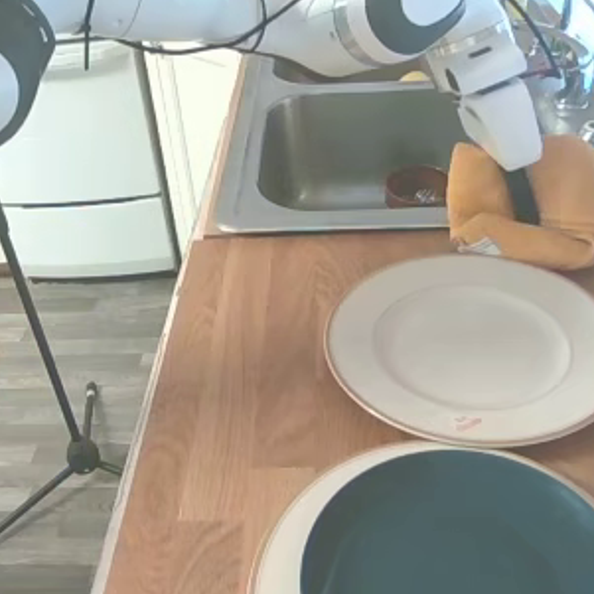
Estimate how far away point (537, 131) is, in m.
0.698
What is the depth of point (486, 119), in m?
0.704
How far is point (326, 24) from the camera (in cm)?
72.9
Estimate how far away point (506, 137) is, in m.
0.703
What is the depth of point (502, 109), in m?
0.699
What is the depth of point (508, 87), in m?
0.702
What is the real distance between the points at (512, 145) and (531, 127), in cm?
2.3
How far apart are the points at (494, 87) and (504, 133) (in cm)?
4.4
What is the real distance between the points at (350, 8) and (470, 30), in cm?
12.6
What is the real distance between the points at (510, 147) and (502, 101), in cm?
4.2
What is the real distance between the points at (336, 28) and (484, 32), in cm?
14.3
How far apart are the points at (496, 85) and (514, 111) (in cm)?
3.1
